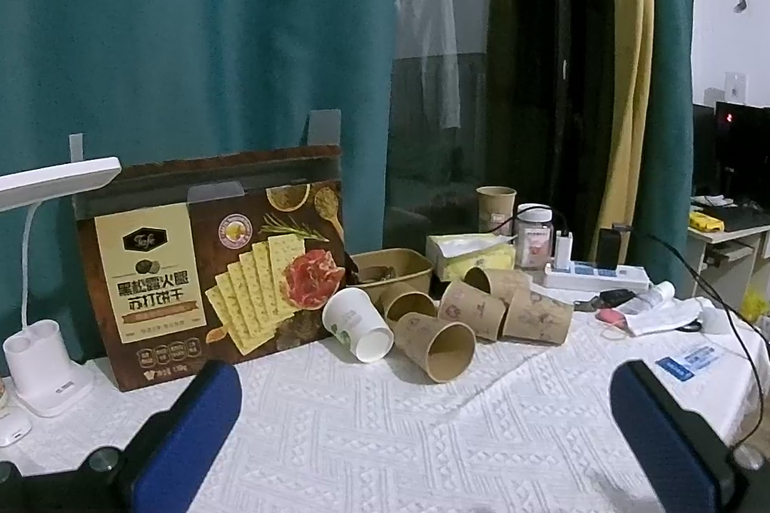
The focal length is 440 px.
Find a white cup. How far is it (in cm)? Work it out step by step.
Location: (355, 324)
Edges: (332, 297), (388, 353)
Size in the image = sqrt((388 - 332)**2 + (353 - 297)**2) = 79 px
Physical size ~ 10.3 cm
Depth = focal length * physical size / size in the image = 440 * 10.3 / 79 = 57.4 cm
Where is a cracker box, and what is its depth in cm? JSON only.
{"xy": [215, 270], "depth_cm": 46.9}
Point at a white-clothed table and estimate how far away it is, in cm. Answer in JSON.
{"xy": [401, 477], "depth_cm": 35.6}
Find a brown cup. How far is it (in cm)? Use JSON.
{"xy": [438, 348], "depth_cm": 52.3}
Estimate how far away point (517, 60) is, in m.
1.322
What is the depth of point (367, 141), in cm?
64.6
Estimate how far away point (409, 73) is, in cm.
148.9
